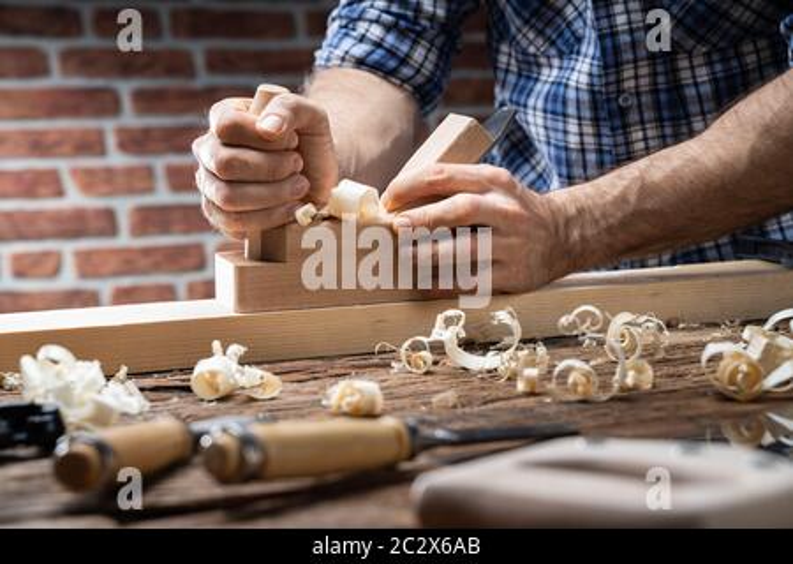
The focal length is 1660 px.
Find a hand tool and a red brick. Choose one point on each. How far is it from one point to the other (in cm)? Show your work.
Hand tool: pixel (339, 445), depth ≈ 103.0 cm
Red brick: pixel (125, 64), depth ≈ 243.2 cm
Offset across the image ≈ 55.4 cm
Depth offset = 243.2 - 103.0 = 140.2 cm
Total distance = √(offset across the image² + depth offset²) = √(55.4² + 140.2²) = 150.7 cm
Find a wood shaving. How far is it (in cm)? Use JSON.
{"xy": [78, 388], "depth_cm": 116.7}
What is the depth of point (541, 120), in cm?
186.0
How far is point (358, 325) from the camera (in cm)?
143.6
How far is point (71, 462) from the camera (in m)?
1.00
